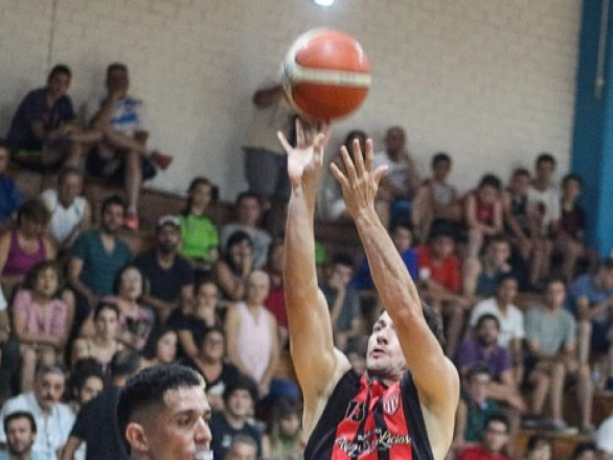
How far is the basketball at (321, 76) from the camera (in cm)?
532.0
